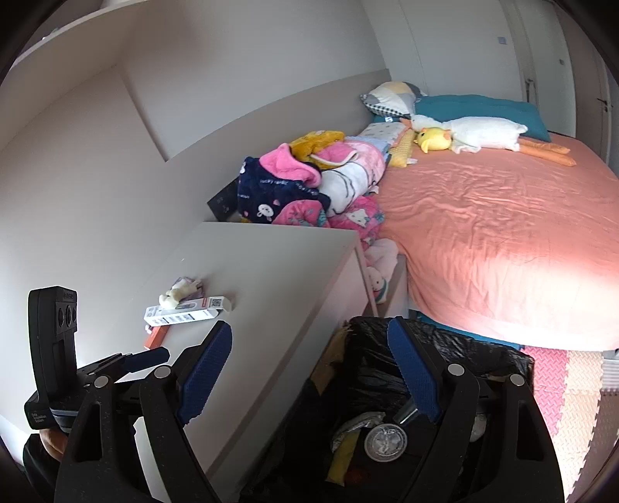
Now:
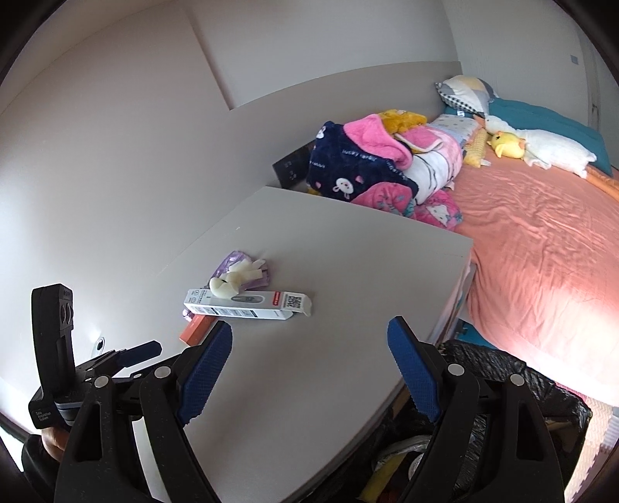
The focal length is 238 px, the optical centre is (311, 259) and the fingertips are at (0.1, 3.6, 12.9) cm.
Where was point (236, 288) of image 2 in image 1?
[177, 299]
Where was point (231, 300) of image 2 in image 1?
[175, 309]
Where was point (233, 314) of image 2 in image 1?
[178, 320]
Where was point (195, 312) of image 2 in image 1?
[153, 325]
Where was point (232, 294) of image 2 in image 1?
[174, 304]
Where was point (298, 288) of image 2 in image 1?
[221, 294]
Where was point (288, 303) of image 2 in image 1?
[212, 304]
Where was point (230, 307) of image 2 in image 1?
[175, 314]
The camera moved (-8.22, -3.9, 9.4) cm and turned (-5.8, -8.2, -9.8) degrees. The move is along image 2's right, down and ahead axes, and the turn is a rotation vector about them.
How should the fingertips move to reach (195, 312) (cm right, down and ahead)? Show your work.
In image 1: (153, 325)
Lens distortion: too large to triangulate
Estimated depth ≈ 29.4 cm
Right of the camera ≈ -16.0 cm
Down from the camera ≈ 7.2 cm
Offset = (right, down, depth) − fingertips = (-16.0, 7.2, 29.4) − (0.1, 3.6, 12.9) = (-16.1, 3.6, 16.5) cm
Would the fingertips close on that exact spot? no
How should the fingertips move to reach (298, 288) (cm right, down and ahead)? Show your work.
In image 1: (221, 294)
Lens distortion: too large to triangulate
Estimated depth ≈ 30.8 cm
Right of the camera = (x − centre x) × depth / focal length = (298 − 311) × 30.8 / 238 = -1.7 cm
Down from the camera = (y − centre y) × depth / focal length = (288 − 259) × 30.8 / 238 = 3.8 cm
Offset = (right, down, depth) − fingertips = (-1.7, 3.8, 30.8) − (0.1, 3.6, 12.9) = (-1.8, 0.2, 17.9) cm
Would the fingertips close on that exact spot? no
